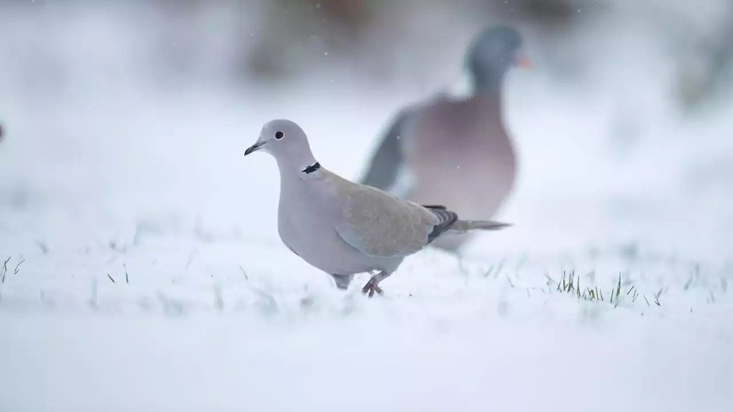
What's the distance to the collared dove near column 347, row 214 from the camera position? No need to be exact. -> About 130 centimeters.
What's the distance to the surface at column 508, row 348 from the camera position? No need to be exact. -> About 130 centimeters.
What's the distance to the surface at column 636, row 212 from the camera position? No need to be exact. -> About 180 centimeters.
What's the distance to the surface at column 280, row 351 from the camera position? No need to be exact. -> About 125 centimeters.
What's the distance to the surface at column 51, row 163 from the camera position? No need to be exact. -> About 167 centimeters.
